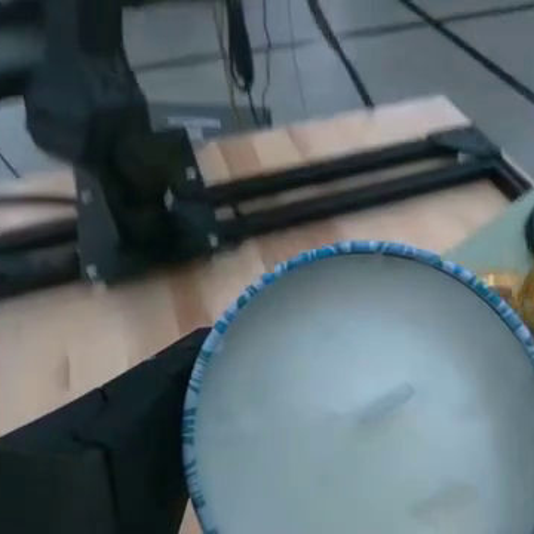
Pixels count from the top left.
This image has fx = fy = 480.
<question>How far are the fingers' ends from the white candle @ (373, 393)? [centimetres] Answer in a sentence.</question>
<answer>That's about 2.6 cm.</answer>
